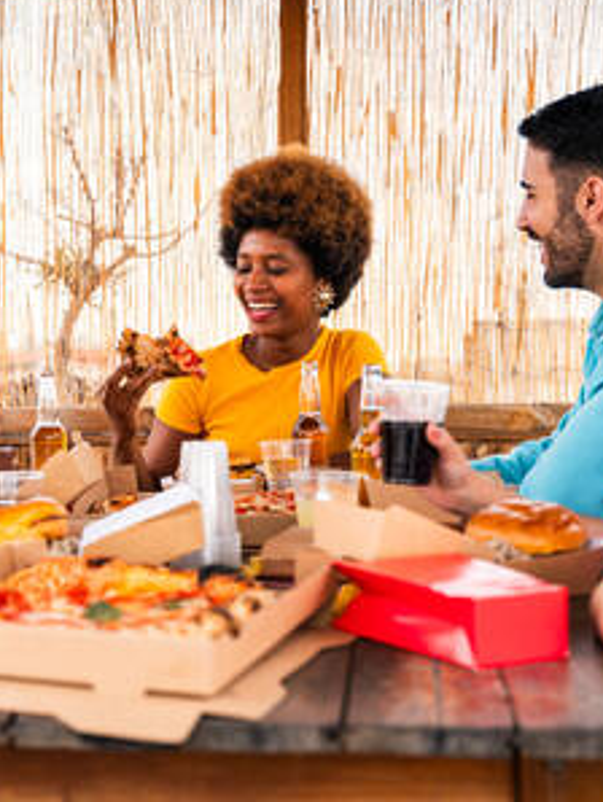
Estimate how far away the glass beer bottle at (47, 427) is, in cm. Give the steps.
Edge pixels: (44, 372), (44, 465)
True size ≈ 22.3 cm
Apparent size = 465 − 372 = 93 px
Focal length ≈ 1080 px
Distance from the camera = focal length × true size / apparent size = 1080 × 22.3 / 93 = 259.0 cm
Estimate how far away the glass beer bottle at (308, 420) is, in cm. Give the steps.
Edge pixels: (305, 360), (312, 466)
True size ≈ 26.2 cm
Apparent size = √((312 − 305)² + (466 − 360)²) = 106 px
Distance from the camera = focal length × true size / apparent size = 1080 × 26.2 / 106 = 266.9 cm
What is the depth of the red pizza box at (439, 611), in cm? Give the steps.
Edge pixels: (340, 613), (569, 613)
True size ≈ 25.7 cm
Apparent size = 569 − 340 = 229 px
Distance from the camera = focal length × true size / apparent size = 1080 × 25.7 / 229 = 121.2 cm
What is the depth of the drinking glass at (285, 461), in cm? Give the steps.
Edge pixels: (285, 439), (285, 490)
True size ≈ 11.2 cm
Apparent size = 490 − 439 = 51 px
Distance from the camera = focal length × true size / apparent size = 1080 × 11.2 / 51 = 237.2 cm
